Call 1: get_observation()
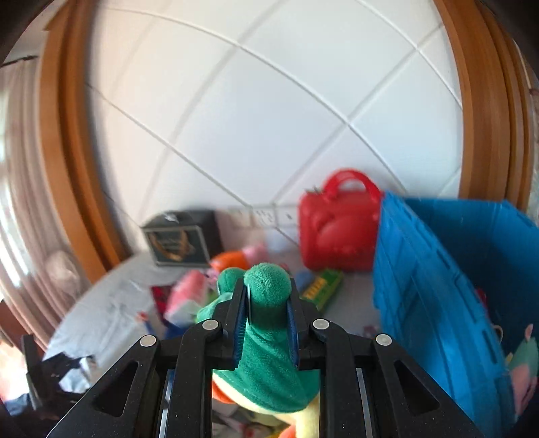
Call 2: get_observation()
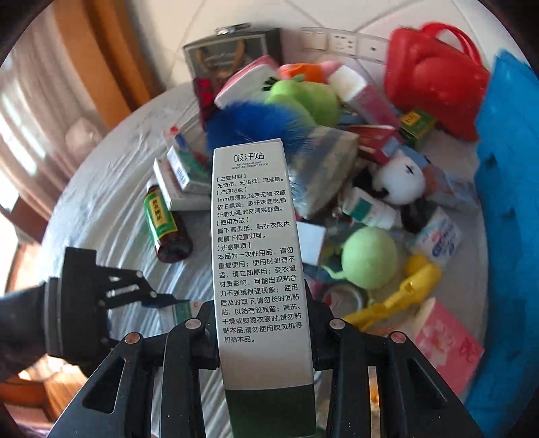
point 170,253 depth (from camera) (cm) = 23.6
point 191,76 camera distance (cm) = 51.1
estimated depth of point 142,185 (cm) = 32.9
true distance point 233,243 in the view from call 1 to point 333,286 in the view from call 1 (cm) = 42.4
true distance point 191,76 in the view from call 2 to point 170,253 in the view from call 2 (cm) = 61.0
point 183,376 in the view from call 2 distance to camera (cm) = 5.1
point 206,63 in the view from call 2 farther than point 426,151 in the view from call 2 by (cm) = 15.9
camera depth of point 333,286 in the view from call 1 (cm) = 49.5
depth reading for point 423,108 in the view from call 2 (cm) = 31.8
